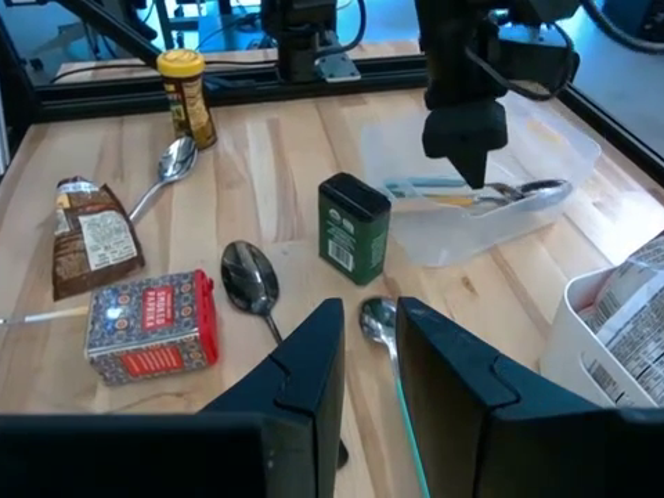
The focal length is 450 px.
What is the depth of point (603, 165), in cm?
53.5
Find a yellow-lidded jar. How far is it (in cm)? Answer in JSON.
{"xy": [180, 62], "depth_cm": 47.2}
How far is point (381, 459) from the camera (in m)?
0.291
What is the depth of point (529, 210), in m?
0.445
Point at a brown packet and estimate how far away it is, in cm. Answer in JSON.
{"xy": [97, 249], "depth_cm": 40.7}
